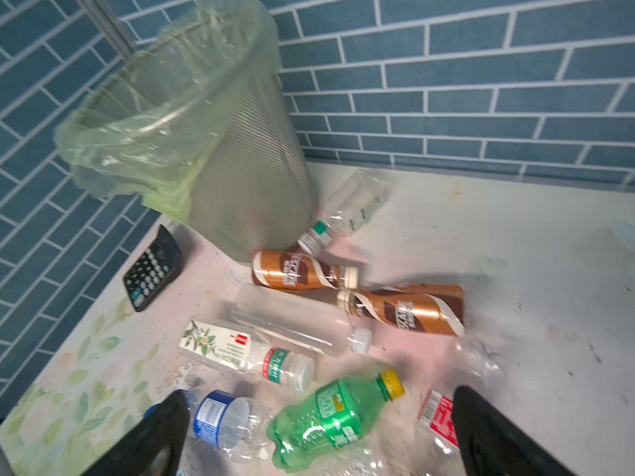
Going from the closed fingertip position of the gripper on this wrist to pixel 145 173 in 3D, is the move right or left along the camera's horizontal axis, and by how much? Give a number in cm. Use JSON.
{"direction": "left", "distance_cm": 17.6}

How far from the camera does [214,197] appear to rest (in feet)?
1.14

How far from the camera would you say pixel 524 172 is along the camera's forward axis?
45.0 cm

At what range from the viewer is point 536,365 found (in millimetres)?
302

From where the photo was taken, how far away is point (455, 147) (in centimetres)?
47.1

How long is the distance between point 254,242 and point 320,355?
0.641ft

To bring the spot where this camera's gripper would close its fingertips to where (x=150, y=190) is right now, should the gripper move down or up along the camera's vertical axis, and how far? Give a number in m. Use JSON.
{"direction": "up", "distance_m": 0.104}

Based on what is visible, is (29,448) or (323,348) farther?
(29,448)

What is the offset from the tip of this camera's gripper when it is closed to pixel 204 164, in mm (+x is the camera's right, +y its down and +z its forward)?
(-127, -131, 215)

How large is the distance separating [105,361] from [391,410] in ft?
1.71

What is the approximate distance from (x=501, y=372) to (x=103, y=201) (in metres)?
0.81

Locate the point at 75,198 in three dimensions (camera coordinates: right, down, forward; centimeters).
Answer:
(-52.4, -7.8, 58.4)

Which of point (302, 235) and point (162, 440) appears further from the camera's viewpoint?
point (302, 235)

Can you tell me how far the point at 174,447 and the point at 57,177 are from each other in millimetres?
701

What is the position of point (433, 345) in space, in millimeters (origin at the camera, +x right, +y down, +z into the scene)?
(151, 132, 345)

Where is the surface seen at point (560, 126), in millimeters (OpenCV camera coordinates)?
(333, -143, 375)

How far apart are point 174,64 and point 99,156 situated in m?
0.26

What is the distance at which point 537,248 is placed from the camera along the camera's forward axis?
14.57 inches

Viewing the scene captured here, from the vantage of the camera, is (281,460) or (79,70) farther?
(79,70)

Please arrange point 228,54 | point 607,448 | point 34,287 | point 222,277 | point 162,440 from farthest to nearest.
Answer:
point 34,287
point 222,277
point 228,54
point 607,448
point 162,440

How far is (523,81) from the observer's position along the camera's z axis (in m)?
0.35

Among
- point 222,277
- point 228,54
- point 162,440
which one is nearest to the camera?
point 162,440

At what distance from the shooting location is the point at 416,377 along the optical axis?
1.083ft

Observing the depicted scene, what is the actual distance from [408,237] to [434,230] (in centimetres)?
4.1

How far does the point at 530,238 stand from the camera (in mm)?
380

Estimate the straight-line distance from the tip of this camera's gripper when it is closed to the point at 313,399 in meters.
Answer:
0.24

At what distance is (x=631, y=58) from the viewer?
295 millimetres
